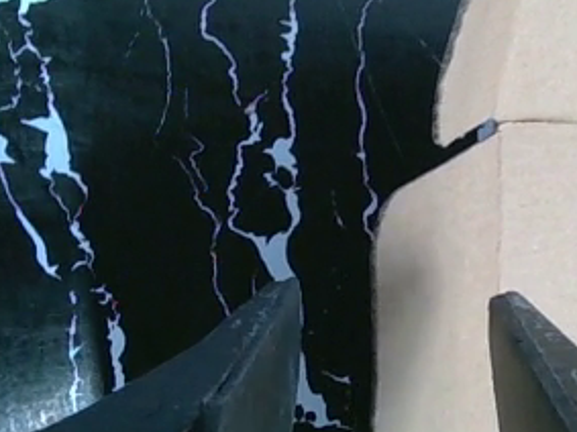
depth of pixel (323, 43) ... 10 in
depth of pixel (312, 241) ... 10 in
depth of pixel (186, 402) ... 3 in
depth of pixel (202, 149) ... 9 in
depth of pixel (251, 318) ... 5 in
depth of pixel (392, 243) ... 6 in
